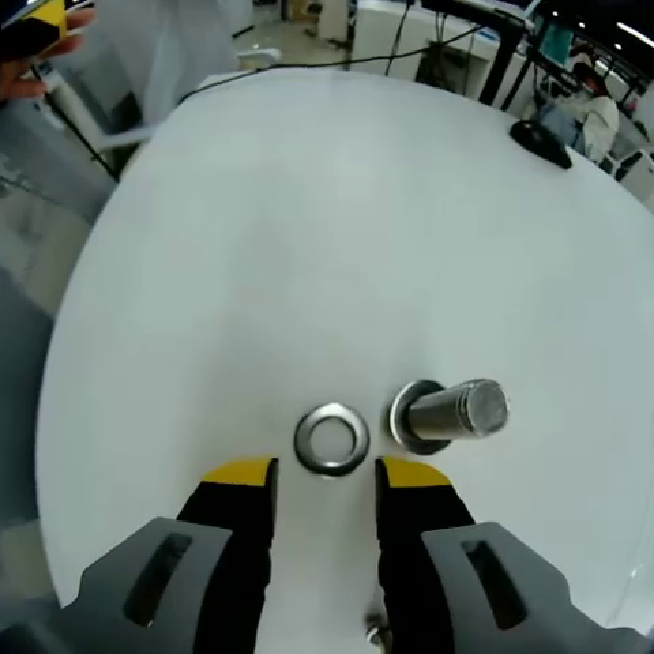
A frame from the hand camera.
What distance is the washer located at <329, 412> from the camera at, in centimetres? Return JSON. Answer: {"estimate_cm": 13.4}
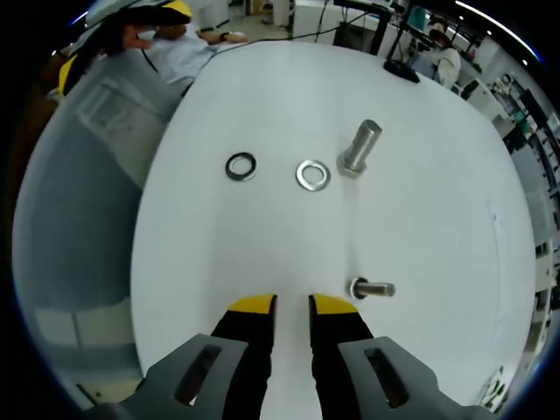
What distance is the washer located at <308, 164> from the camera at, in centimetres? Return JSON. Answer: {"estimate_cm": 19.0}
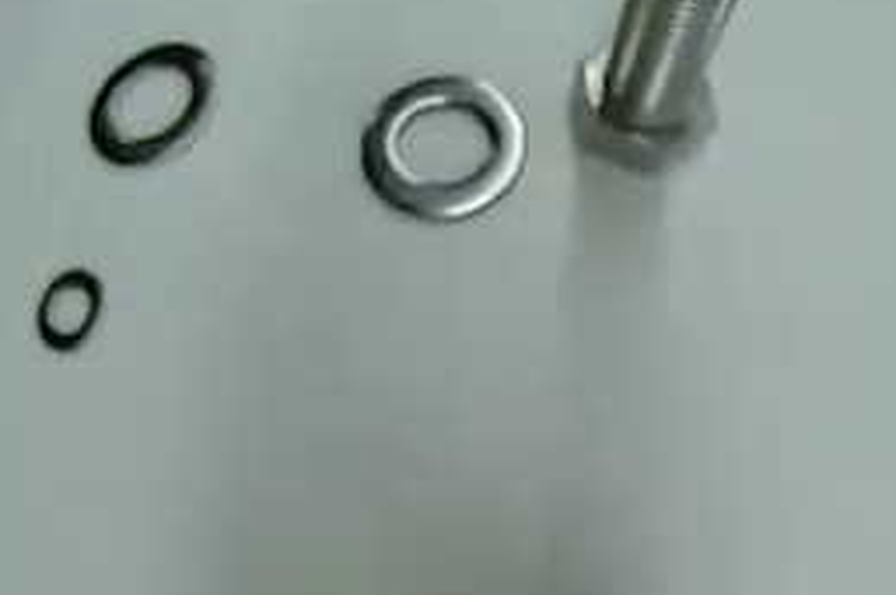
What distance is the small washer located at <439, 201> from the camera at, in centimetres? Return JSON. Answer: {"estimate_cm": 15.3}
